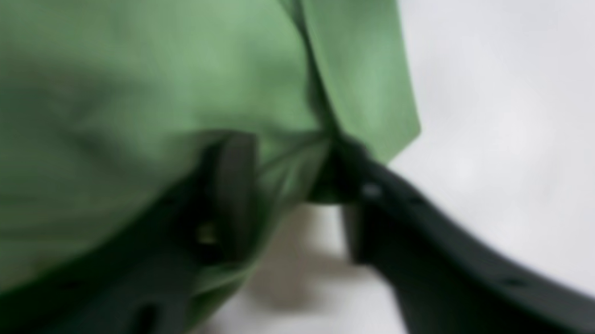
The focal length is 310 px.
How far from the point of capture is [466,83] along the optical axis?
0.472 feet

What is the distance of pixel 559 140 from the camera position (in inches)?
5.76

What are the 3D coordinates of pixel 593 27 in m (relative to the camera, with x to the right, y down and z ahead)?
(0.132, -0.062, 0.140)

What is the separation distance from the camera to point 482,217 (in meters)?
0.151

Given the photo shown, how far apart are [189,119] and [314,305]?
110 mm

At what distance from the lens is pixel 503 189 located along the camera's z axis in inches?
5.90

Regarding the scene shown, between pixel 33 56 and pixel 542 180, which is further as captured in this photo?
pixel 542 180

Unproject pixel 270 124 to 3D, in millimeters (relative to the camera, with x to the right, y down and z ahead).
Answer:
(-11, -17, 122)

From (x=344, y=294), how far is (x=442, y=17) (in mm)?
138

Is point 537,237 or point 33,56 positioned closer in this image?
point 33,56

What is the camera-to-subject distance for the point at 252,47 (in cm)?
12.0

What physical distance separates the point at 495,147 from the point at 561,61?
0.154ft

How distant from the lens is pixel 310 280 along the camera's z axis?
156 mm

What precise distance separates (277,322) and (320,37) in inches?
5.42

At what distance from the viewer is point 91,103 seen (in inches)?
4.41

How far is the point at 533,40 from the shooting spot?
0.141 meters

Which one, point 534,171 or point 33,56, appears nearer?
point 33,56

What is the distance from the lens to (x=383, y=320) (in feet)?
0.516

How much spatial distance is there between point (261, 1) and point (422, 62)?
75mm

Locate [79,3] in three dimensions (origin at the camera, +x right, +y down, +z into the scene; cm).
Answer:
(-7.6, -5.7, 10.8)

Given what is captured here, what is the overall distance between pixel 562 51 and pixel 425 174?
8.1 cm
